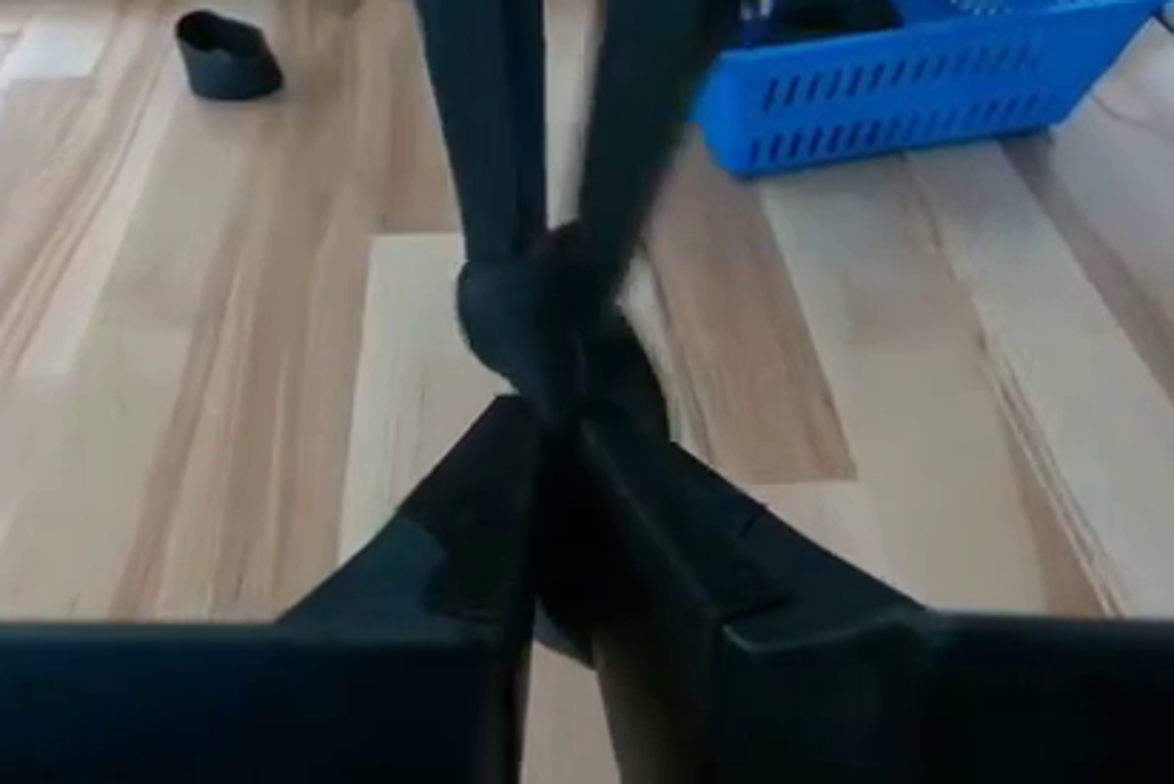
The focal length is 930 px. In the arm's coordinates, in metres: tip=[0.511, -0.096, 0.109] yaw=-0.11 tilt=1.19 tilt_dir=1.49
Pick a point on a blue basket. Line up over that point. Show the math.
Blue basket: pixel (1013, 41)
Going straight down, the gripper lands: below the image
Error right in the image ≈ 0.153 m
Error up in the image ≈ 0.195 m
Image right, in the arm's axes = (cos(yaw), sin(yaw)) = (cos(-0.11), sin(-0.11)) = (0.994, -0.110)
Image up, in the arm's axes = (-sin(yaw), cos(yaw)) = (0.110, 0.994)
Move = error right · image right + error up · image up = 0.153 · (0.994, -0.110) + 0.195 · (0.110, 0.994) = (0.174, 0.177) m
Target = tip + move = (0.511, -0.096) + (0.174, 0.177) = (0.685, 0.081) m
Length of the move = √(0.174² + 0.177²) = 0.248 m
Already lined up (within 0.02 m)? 0.248 ≥ 0.02, so no
